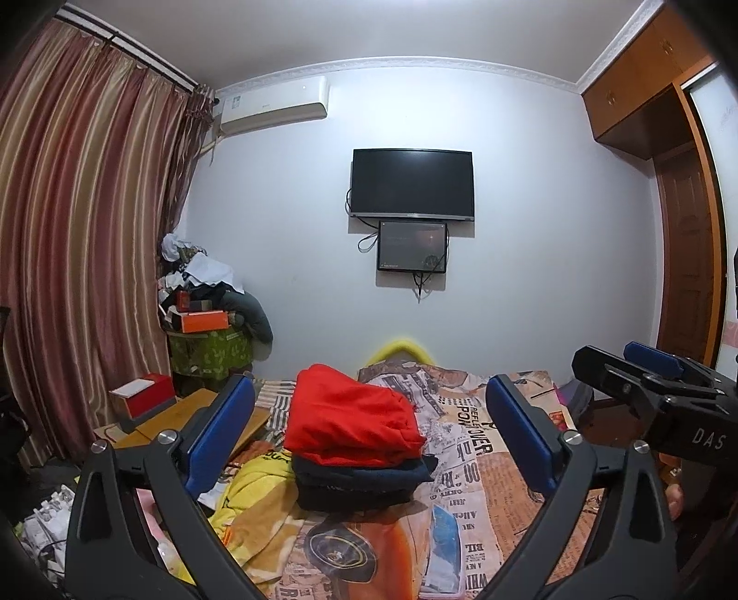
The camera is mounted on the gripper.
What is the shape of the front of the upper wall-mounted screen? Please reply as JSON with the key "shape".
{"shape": "rectangular"}

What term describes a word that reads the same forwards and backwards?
Such a word is called a palindrome.

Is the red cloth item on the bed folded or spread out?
The red cloth item is folded.

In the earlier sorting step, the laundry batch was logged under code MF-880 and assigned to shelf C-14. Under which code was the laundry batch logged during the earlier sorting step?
The laundry batch was logged under code MF-880.

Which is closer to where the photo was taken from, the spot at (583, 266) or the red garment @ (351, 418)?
the red garment @ (351, 418)

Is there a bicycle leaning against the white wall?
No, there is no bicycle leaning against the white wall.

